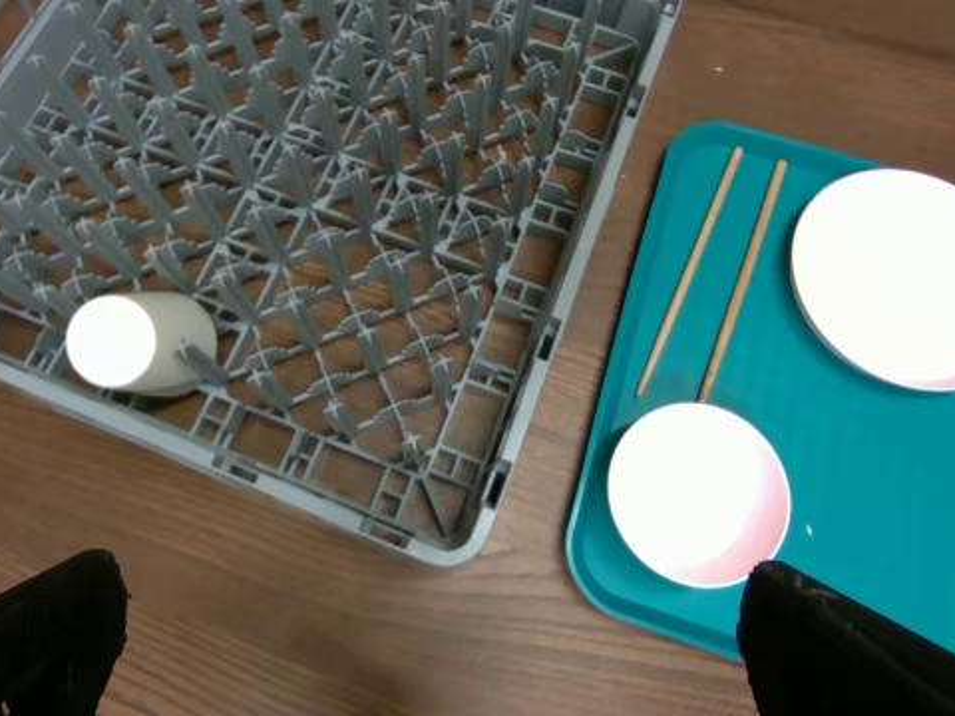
the white cup breadth (mm): 62
the white cup len (mm): 98
